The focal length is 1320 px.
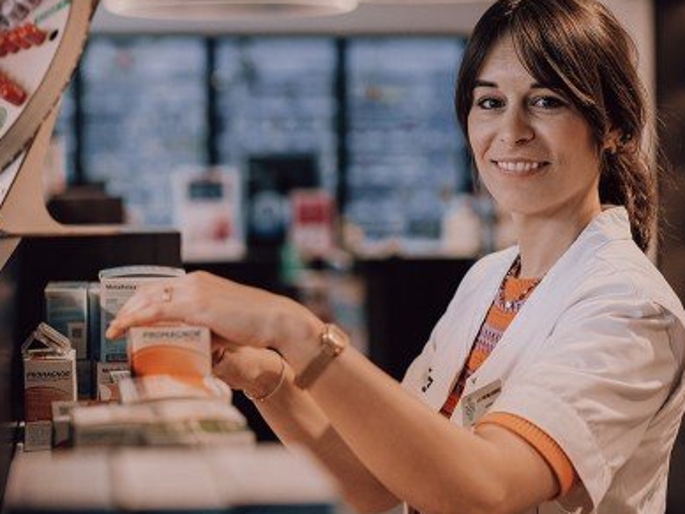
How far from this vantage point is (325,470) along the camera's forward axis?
181 centimetres

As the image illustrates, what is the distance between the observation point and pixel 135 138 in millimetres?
11532

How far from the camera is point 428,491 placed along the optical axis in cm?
134

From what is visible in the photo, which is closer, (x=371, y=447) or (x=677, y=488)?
(x=371, y=447)

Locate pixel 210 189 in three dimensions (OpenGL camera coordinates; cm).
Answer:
(-89, 45, -896)

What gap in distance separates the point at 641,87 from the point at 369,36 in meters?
10.0

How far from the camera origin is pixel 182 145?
11.6m

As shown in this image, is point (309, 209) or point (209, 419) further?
point (309, 209)

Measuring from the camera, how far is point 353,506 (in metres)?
1.90

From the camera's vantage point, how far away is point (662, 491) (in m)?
1.74

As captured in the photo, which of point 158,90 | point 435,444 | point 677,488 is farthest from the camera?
point 158,90

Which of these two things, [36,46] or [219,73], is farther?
[219,73]

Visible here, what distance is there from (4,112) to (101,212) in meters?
1.54

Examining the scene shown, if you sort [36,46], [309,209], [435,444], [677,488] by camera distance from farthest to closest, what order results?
[309,209] → [677,488] → [36,46] → [435,444]

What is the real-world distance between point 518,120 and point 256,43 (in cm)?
1005

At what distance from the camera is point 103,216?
3095 millimetres

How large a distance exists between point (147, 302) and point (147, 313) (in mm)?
16

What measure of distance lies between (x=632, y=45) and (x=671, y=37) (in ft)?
18.2

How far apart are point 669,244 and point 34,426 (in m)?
5.80

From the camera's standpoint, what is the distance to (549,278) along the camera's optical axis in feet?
5.70

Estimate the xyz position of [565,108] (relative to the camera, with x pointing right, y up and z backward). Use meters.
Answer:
(0.29, 0.19, -1.69)

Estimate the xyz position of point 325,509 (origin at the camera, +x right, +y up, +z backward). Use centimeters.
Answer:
(-1, -22, -118)

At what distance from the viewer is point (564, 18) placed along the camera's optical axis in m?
1.68
